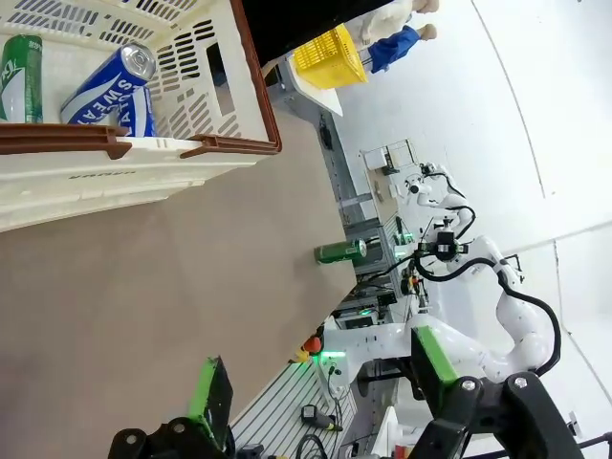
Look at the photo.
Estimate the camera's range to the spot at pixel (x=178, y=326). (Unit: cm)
Estimated at 45.2 cm.

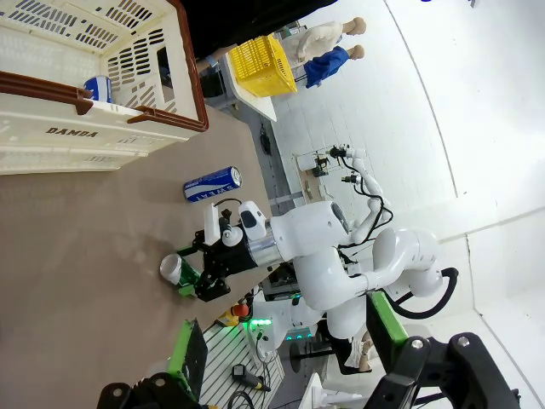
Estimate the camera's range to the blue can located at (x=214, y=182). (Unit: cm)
Estimated at 69.4 cm.

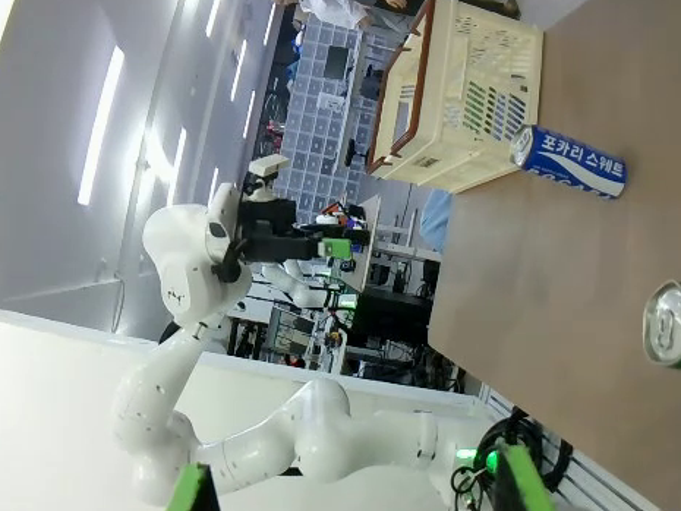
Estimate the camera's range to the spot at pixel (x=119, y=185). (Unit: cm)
Estimated at 353.9 cm.

